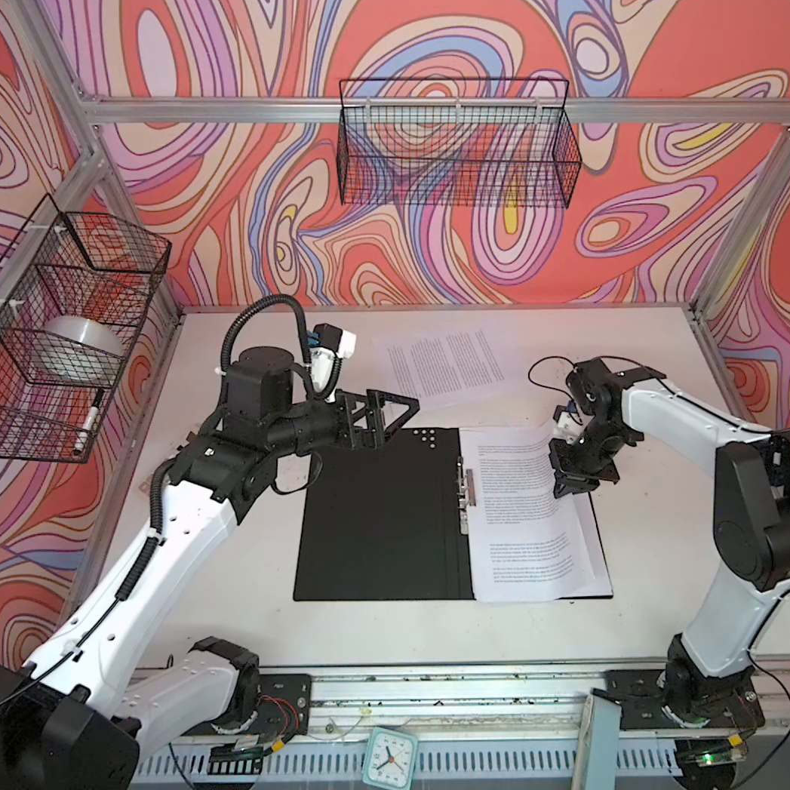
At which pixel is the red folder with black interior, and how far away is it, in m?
(391, 520), 0.919 m
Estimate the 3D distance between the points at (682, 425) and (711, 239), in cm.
72.4
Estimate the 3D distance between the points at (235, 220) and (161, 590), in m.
0.819
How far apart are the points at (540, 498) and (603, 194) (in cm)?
59.0
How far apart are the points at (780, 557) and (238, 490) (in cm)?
49.7
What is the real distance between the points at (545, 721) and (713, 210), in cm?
96.0
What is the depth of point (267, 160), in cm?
100.8
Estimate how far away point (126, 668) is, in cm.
42.3
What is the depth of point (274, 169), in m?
1.023
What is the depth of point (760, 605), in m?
0.550
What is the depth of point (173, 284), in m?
1.214
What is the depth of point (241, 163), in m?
1.011
